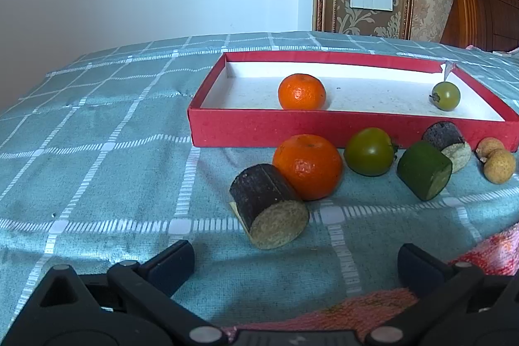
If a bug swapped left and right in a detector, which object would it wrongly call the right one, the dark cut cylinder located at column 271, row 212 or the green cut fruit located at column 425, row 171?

the dark cut cylinder

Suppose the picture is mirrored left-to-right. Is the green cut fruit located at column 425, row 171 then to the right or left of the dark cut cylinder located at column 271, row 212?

left

